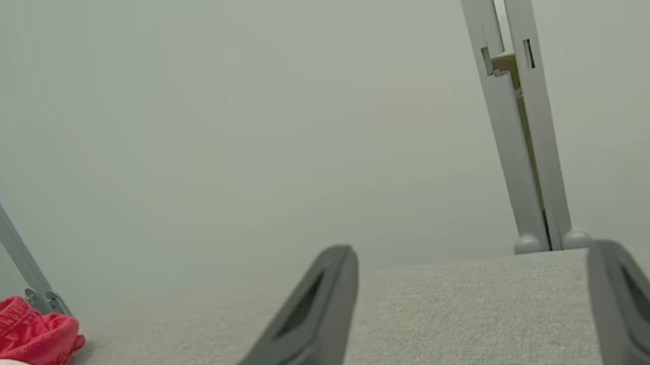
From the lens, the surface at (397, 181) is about 0.83 metres away.
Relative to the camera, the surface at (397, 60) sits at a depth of 0.76 metres.
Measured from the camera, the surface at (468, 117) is 0.75 metres away.
